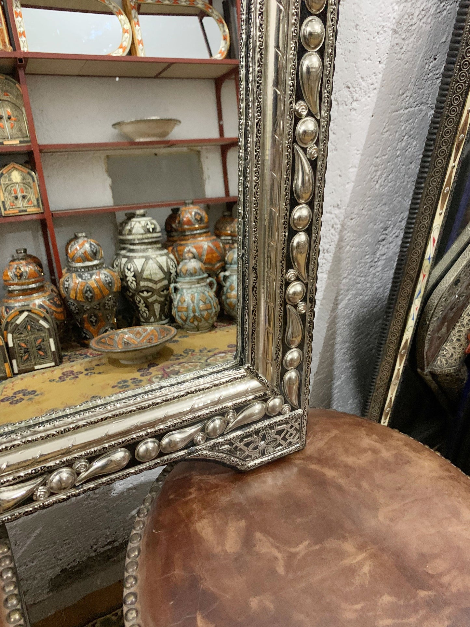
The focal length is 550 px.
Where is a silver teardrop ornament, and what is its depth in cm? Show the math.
Position in the image: (311, 80)
Edge pixels: (309, 52), (316, 117)
Size in pixels = √((316 - 309)² + (117 - 52)²) = 65 px
True size ≈ 7.8 cm
Depth = focal length × true size / size in pixels = 550 × 7.8 / 65 = 66.0 cm
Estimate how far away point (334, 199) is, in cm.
92.7
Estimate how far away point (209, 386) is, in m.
0.743
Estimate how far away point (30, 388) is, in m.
0.668
